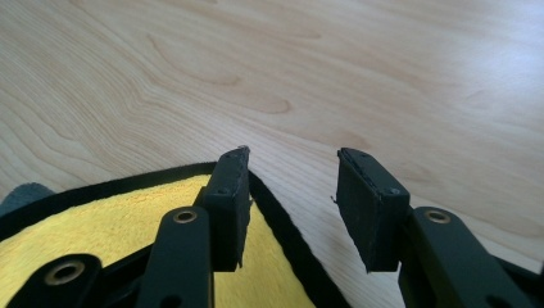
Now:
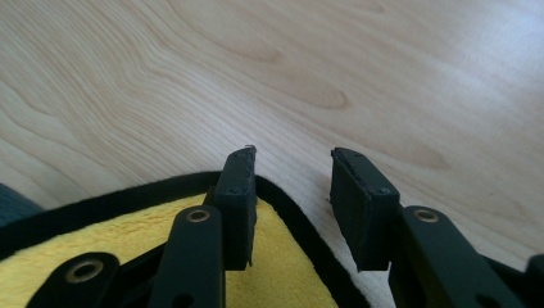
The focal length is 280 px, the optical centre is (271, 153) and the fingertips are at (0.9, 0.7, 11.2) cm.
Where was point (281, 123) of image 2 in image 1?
[239, 128]
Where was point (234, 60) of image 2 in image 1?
[205, 87]
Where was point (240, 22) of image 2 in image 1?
[210, 59]
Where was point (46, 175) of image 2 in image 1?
[70, 181]
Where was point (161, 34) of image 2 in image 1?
[153, 75]
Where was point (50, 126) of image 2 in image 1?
[74, 148]
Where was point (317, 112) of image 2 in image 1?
[266, 117]
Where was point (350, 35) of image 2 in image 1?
[294, 58]
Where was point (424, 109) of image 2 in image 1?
[350, 106]
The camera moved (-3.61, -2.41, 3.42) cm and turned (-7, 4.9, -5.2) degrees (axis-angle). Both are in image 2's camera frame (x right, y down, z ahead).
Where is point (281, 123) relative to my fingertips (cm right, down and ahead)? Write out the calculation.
Match in image 1: (239, 128)
Lens distortion: small
Corrected for the turn = (239, 128) rotated by (7, -4.9, 5.2) degrees = (218, 88)
Parallax in x = 218 - 281 = -63 px
Pixels from centre = 218 - 271 = -53 px
Depth = (focal length · move right - pixels from centre · move ahead) / parallax = (280 · (-3.61) - (-53) · 3.42) / (-63) = (-1010.8 - (-181.26)) / (-63) = -829.54 / (-63) = 13.2 cm
Right of the camera = (x - centre x) · depth / focal length = (281 - 271) · 13.2 / 280 = 0.5 cm
Down from the camera = (y - centre y) · depth / focal length = (123 - 153) · 13.2 / 280 = -1.4 cm
From the fingertips = (right, down, depth) - fingertips = (0.5, -1.4, 13.2) - (0.9, 0.7, 11.2) = (-0.4, -2.1, 2.0) cm
Would closing now pinch that exact spot? no
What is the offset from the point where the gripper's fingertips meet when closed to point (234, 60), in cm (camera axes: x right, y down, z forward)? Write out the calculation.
Match in image 1: (205, 87)
Lens distortion: small
Corrected for the turn = (205, 87) rotated by (7, -4.9, 5.2) degrees = (184, 40)
Parallax in x = 184 - 234 = -50 px
Pixels from centre = 184 - 271 = -87 px
Depth = (focal length · move right - pixels from centre · move ahead) / parallax = (280 · (-3.61) - (-87) · 3.42) / (-50) = (-1010.8 - (-297.54)) / (-50) = -713.26 / (-50) = 14.3 cm
Right of the camera = (x - centre x) · depth / focal length = (234 - 271) · 14.3 / 280 = -1.9 cm
Down from the camera = (y - centre y) · depth / focal length = (60 - 153) · 14.3 / 280 = -4.7 cm
From the fingertips = (right, down, depth) - fingertips = (-1.9, -4.7, 14.3) - (0.9, 0.7, 11.2) = (-2.8, -5.4, 3.1) cm
Would closing now pinch that exact spot? no
